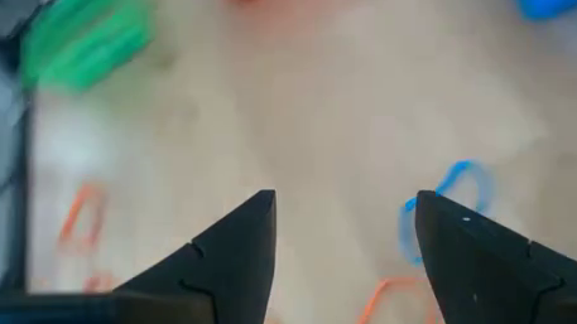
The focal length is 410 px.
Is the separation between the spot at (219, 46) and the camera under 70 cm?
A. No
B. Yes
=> B
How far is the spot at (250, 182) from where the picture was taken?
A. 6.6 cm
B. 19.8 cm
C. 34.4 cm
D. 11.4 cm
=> C
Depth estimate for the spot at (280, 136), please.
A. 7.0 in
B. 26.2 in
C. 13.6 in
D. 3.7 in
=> C
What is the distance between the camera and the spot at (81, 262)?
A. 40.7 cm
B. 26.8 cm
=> A
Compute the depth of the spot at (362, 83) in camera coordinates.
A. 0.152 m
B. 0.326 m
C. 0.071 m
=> B
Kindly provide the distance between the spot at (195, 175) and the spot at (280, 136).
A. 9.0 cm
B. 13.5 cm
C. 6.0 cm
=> A
